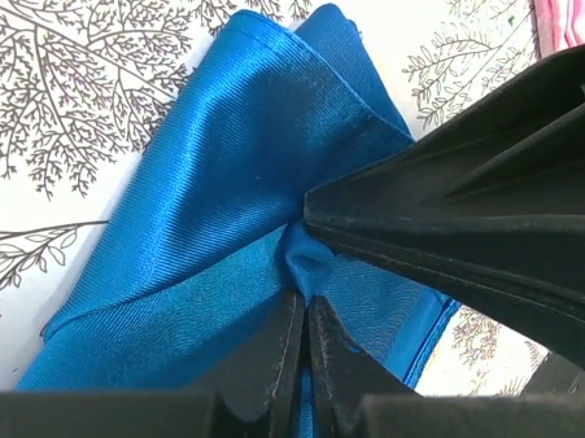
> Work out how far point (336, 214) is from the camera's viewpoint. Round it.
Maybe 5 inches.
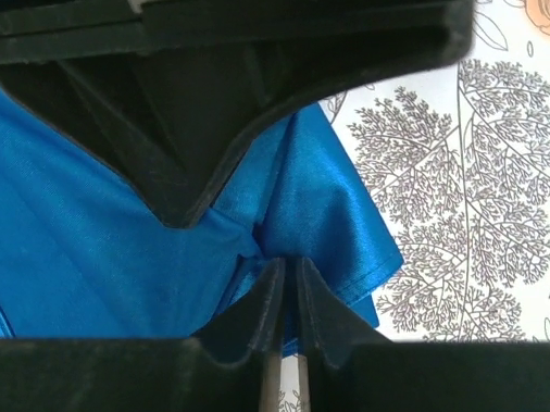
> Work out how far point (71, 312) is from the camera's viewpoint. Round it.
Maybe 7 inches.
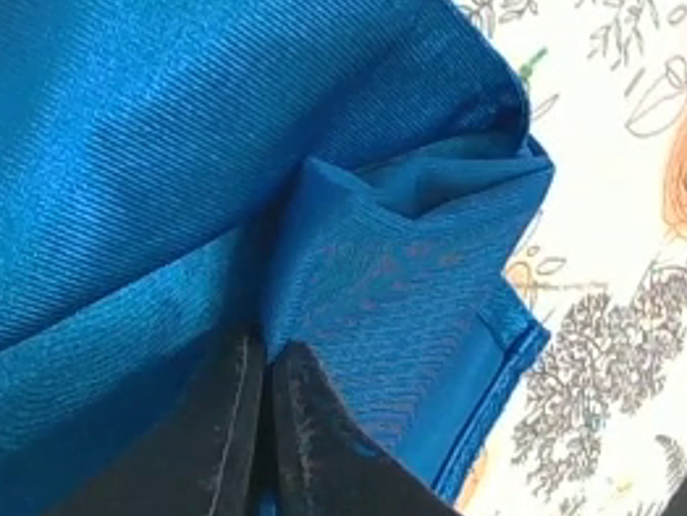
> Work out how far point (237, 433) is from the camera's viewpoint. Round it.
Maybe 4 inches.
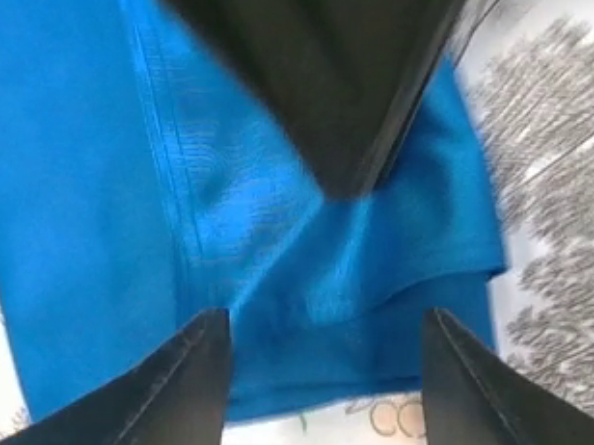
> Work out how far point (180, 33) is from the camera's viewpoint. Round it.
Maybe 9 inches.
